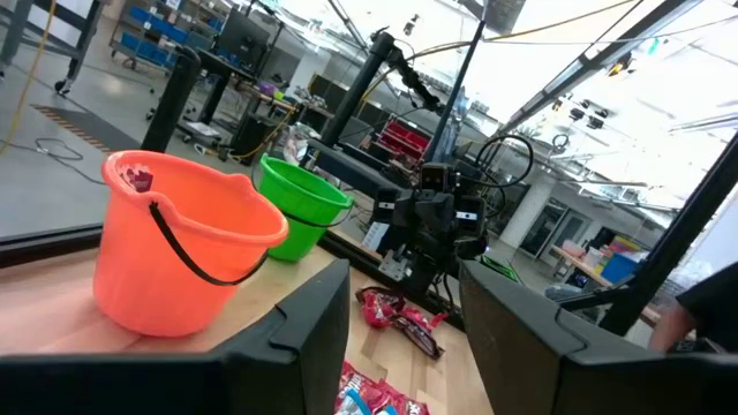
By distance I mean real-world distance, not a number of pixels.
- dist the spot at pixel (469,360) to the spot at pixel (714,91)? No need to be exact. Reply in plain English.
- The segment joining the spot at pixel (469,360) and the spot at pixel (714,91) has a length of 13ft.
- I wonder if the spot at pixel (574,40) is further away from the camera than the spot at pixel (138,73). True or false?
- False.
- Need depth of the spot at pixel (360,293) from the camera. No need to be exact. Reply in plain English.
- Looking through the camera, the spot at pixel (360,293) is about 2ft away.
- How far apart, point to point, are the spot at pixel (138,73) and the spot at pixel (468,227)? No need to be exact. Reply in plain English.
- Going straight from the spot at pixel (138,73) to the spot at pixel (468,227) covers 22ft.
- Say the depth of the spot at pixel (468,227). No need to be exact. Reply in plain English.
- Looking through the camera, the spot at pixel (468,227) is about 2ft away.
